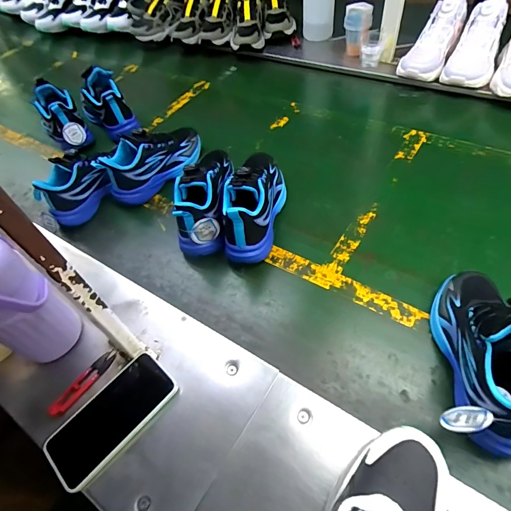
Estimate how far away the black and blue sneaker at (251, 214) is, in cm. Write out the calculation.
Edge pixels: (254, 153), (254, 264)
Actual size across the view ≈ 19.4 cm
Size in pixels = 264 − 153 = 111 px
Focal length ≈ 350 px
Distance from the camera = focal length × actual size / size in pixels = 350 × 19.4 / 111 = 61.2 cm
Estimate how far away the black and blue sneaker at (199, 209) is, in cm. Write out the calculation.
Edge pixels: (213, 150), (199, 256)
Actual size across the view ≈ 19.9 cm
Size in pixels = √((213 − 199)² + (256 − 150)²) = 107 px
Distance from the camera = focal length × actual size / size in pixels = 350 × 19.9 / 107 = 65.1 cm
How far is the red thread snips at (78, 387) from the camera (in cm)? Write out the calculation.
Edge pixels: (50, 416), (115, 350)
Actual size across the view ≈ 12.6 cm
Size in pixels = √((115 − 50)² + (416 − 350)²) = 93 px
Distance from the camera = focal length × actual size / size in pixels = 350 × 12.6 / 93 = 47.4 cm
